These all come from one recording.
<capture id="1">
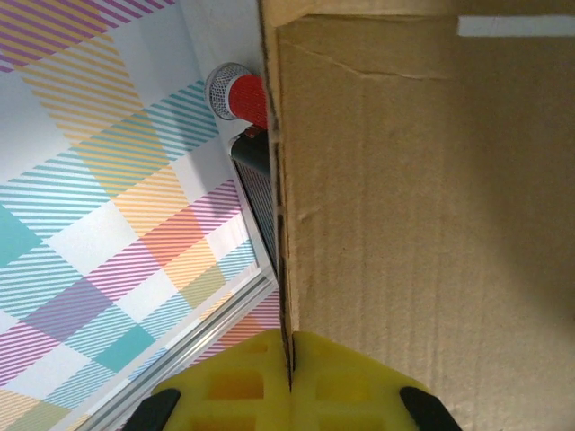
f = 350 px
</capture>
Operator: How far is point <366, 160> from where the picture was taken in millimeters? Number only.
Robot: 138
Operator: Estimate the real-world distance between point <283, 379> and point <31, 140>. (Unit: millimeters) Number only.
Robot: 384
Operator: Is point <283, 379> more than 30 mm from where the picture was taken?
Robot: Yes.
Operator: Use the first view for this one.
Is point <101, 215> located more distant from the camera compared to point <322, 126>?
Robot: Yes.
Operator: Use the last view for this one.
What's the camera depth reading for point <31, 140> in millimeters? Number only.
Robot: 342
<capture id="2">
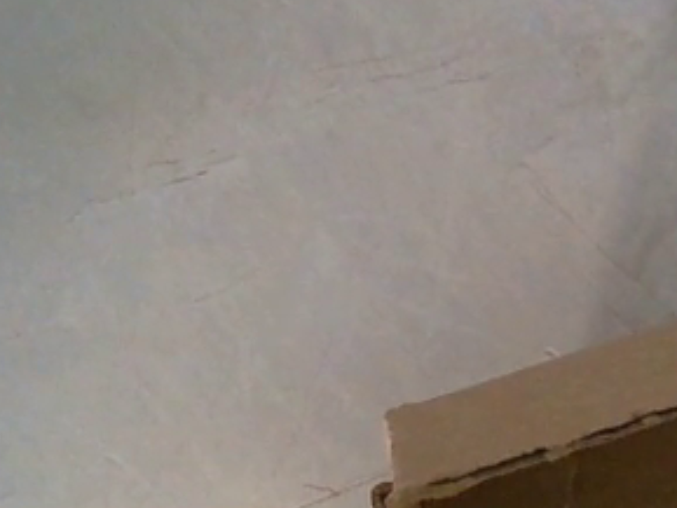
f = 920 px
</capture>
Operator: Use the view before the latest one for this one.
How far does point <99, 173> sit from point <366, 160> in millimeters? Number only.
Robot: 368
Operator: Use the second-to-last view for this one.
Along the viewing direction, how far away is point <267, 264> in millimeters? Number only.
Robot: 728
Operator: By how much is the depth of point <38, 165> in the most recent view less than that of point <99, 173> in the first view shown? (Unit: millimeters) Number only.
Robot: 198
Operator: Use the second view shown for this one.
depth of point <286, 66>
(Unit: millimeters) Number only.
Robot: 222
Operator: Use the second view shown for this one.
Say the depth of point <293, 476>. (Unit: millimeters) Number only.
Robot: 212
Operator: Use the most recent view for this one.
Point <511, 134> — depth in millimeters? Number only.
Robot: 229
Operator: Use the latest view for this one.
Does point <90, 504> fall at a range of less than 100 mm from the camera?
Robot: No.
